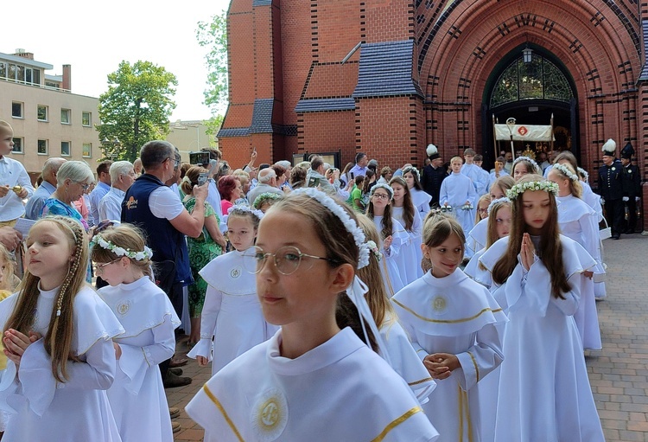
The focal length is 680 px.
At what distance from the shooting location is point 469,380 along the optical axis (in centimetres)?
367

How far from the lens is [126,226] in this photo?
4.69 metres

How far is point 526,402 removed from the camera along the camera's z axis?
444 cm

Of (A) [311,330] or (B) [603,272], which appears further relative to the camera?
(B) [603,272]

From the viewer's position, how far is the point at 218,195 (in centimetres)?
870

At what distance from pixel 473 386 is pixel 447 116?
1614 cm

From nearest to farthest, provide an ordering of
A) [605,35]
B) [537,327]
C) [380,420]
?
[380,420], [537,327], [605,35]

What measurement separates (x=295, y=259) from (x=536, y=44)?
19311 mm

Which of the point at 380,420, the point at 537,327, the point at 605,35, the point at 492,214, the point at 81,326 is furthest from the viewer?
the point at 605,35

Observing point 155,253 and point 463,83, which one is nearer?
point 155,253

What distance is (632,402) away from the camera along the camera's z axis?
575 centimetres

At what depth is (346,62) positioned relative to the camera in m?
20.2

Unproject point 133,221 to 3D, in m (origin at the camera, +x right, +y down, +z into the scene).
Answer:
(-1.72, 0.00, 6.19)

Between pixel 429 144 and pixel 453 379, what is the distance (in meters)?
15.1

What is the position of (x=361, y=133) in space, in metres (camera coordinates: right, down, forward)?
(1.00, -2.33, 18.30)

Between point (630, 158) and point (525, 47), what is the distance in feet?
14.8

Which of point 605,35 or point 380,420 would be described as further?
point 605,35

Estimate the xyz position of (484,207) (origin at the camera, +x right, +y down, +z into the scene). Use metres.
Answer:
(1.75, -0.15, 7.47)

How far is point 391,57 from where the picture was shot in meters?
18.3

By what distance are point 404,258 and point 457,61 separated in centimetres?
1169

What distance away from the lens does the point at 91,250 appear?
448 centimetres

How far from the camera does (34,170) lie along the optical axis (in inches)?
2055

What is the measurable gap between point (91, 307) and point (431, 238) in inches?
74.8
